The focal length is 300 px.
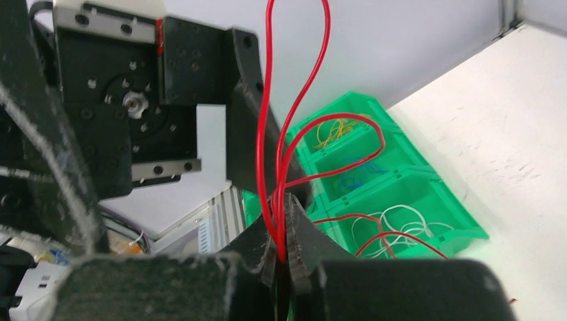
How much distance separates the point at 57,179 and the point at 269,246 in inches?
2.84

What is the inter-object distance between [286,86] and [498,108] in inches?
15.53

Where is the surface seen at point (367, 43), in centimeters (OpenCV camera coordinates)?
(17.4, -24.2, 61.4)

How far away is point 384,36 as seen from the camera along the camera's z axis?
61.2 centimetres

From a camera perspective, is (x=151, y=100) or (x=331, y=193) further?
(x=331, y=193)

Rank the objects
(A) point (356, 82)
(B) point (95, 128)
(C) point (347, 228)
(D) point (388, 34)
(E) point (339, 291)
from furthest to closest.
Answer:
(A) point (356, 82), (D) point (388, 34), (C) point (347, 228), (B) point (95, 128), (E) point (339, 291)

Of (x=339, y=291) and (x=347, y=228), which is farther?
(x=347, y=228)

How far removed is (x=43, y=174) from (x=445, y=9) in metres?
0.72

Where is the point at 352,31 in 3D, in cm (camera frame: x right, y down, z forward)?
(13.8, -25.7, 59.2)

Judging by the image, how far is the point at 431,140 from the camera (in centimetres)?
54.3

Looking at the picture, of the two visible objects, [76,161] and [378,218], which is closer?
[76,161]

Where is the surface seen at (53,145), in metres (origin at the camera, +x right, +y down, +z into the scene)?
(-0.076, -0.005, 0.097)

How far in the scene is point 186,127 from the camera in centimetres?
20.2

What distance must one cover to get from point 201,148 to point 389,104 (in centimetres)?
45.5

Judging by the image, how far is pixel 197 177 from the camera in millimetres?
737

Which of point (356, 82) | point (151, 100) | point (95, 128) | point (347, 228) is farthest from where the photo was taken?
point (356, 82)

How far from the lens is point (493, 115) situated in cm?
50.8

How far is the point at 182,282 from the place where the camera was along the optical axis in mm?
31

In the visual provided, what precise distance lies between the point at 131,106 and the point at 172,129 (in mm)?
28

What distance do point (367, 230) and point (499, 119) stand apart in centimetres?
29.3

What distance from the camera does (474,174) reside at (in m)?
0.47

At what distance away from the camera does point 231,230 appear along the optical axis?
2.246 ft

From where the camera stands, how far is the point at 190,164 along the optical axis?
0.657 ft
